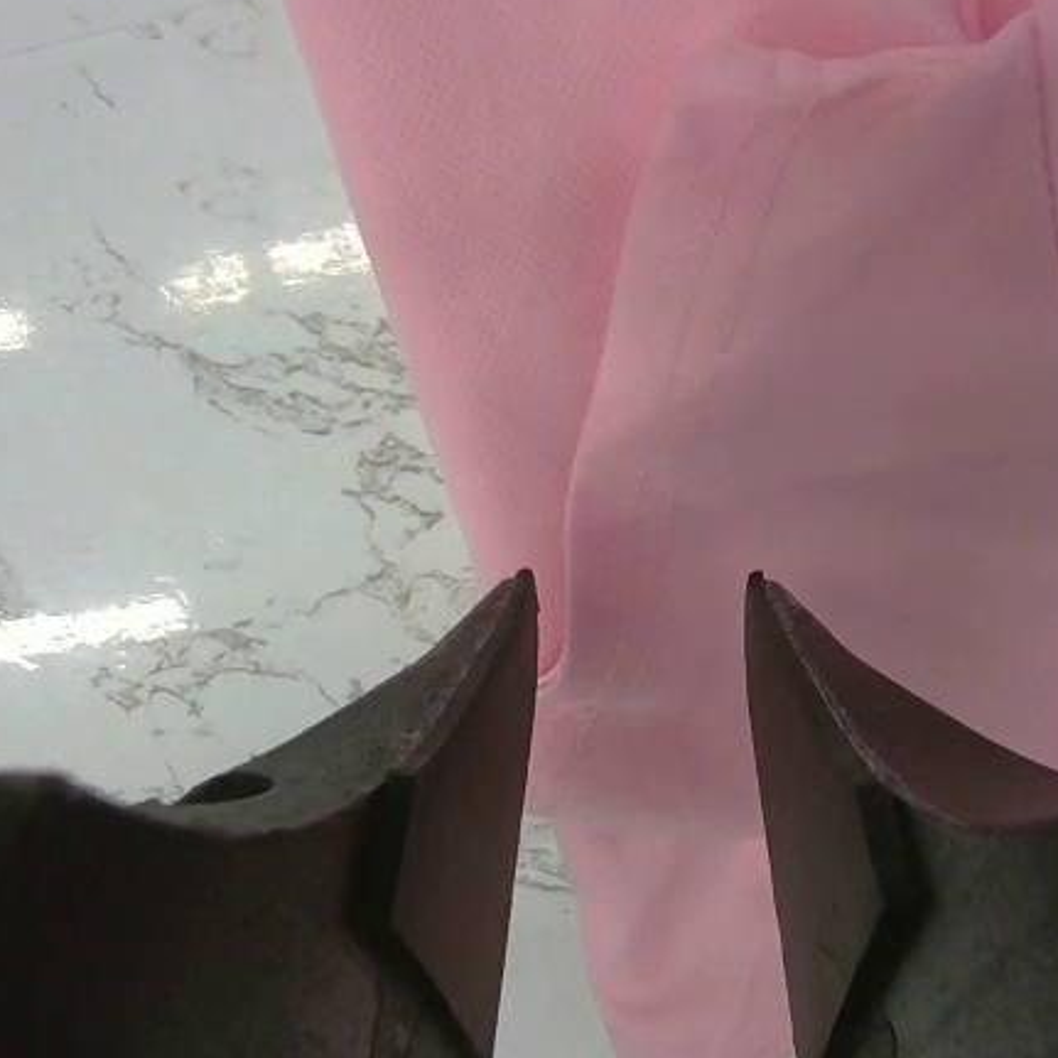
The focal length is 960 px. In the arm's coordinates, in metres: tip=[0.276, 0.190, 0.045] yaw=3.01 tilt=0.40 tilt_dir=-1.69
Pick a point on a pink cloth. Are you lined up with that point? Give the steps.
Pink cloth: pixel (941, 256)
Spot straight below the gripper: (640, 528)
Error right in the image ≈ 0.048 m
Error up in the image ≈ 0.048 m
Image right, in the arm's axes = (cos(yaw), sin(yaw)) = (cos(3.01), sin(3.01)) = (-0.991, 0.131)
Image up, in the arm's axes = (-sin(yaw), cos(yaw)) = (-0.131, -0.991)
Move = error right × image right + error up × image up = 0.048 × (-0.991, 0.131) + 0.048 × (-0.131, -0.991) = (-0.054, -0.041) m
Target = tip + move = (0.276, 0.190) + (-0.054, -0.041) = (0.222, 0.149) m
Distance to move = √((-0.054)² + (-0.041)²) = 0.068 m
Lined up (within 0.02 m)? 0.068 ≥ 0.02, so no
